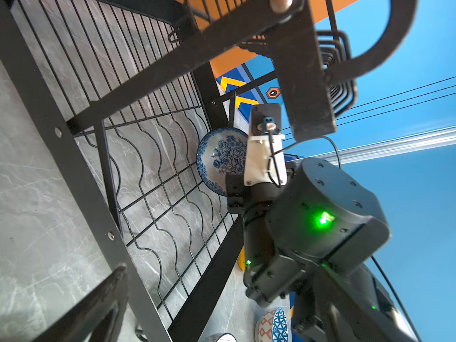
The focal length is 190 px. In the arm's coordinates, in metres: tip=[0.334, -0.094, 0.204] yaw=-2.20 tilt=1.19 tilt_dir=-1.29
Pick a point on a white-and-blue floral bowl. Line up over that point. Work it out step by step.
White-and-blue floral bowl: at (223, 146)
Going straight down, the gripper lands at: (60, 263)
Gap right in the image ~ 0.193 m
Gap up in the image ~ 0.182 m
Image right, in the arm's axes = (cos(yaw), sin(yaw)) = (cos(-2.20), sin(-2.20)) = (-0.589, -0.808)
Image up, in the arm's axes = (-sin(yaw), cos(yaw)) = (0.808, -0.589)
Move = gap right * image right + gap up * image up = 0.193 * (-0.589, -0.808) + 0.182 * (0.808, -0.589) = (0.033, -0.263) m
Target = tip + move = (0.334, -0.094) + (0.033, -0.263) = (0.367, -0.357) m
Distance to move = sqrt(0.033**2 + (-0.263)**2) = 0.265 m
Lined up to begin with (within 0.02 m)? 0.265 >= 0.02, so no
